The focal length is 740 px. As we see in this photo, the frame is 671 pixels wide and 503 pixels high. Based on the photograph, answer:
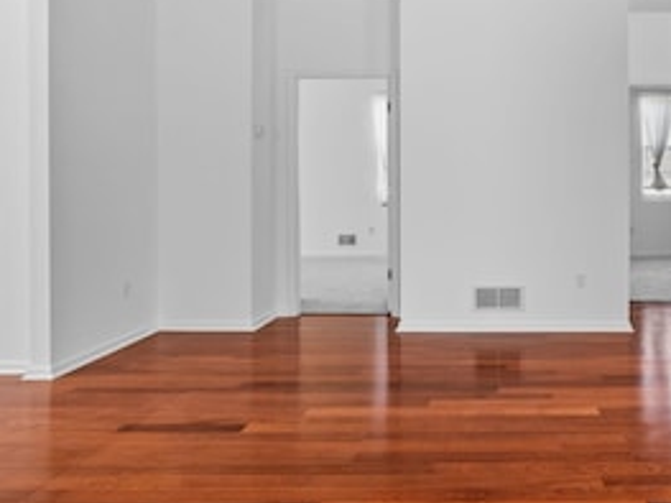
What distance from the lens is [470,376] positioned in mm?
4761

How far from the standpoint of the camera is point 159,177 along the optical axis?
662 centimetres

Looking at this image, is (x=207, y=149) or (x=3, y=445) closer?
(x=3, y=445)

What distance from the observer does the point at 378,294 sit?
7.98 metres

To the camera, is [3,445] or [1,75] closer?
[3,445]

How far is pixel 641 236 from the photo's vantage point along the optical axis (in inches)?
402

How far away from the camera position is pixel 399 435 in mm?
3804

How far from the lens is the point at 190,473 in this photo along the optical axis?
3.58 meters

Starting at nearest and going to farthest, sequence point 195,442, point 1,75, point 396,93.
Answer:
point 195,442 → point 1,75 → point 396,93

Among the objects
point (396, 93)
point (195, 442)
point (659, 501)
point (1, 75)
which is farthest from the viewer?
point (396, 93)

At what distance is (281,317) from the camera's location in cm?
707

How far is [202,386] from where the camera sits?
4.97 meters

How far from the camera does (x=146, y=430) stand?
4225mm

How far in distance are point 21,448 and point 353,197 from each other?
740 cm

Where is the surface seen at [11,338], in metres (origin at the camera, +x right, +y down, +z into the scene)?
(-1.98, 0.51, 5.57)

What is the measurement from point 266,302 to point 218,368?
154 cm

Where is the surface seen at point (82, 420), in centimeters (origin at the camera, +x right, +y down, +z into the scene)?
(-124, 84, 447)

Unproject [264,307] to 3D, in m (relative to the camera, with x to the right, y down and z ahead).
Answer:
(-0.54, 0.45, 6.83)

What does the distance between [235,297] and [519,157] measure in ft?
8.55

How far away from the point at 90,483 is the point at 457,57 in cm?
390

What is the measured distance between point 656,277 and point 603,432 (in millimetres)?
5589

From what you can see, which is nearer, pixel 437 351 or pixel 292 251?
pixel 437 351

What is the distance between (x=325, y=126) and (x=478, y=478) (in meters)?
8.38
